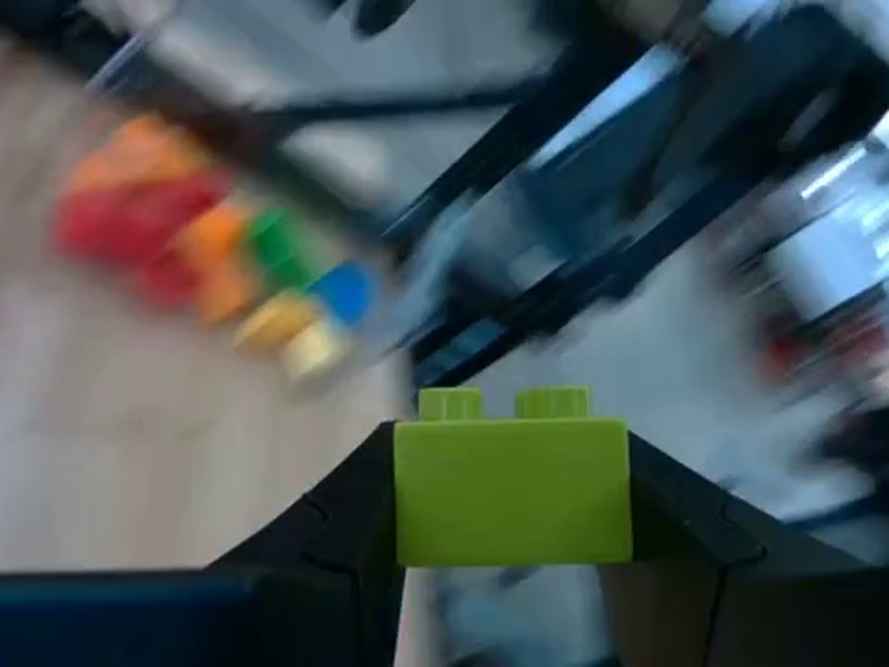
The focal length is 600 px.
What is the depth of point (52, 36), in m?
0.443
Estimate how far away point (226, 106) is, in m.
0.501
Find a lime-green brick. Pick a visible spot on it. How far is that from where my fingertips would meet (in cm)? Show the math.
Where the fingertips would meet: at (499, 444), depth ≈ 11.0 cm
Lime-green brick: at (515, 491), depth ≈ 7.9 cm
Ahead = object depth - fingertip depth = 7.9 - 11.0 = -3.1 cm
Right of the fingertips ≈ -0.1 cm
Down from the fingertips ≈ 0.1 cm
Straight-line distance = √(ahead² + right² + down²) = √((-3.1)² + (-0.1)² + 0.1²) = 3.1 cm
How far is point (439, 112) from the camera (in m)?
0.530
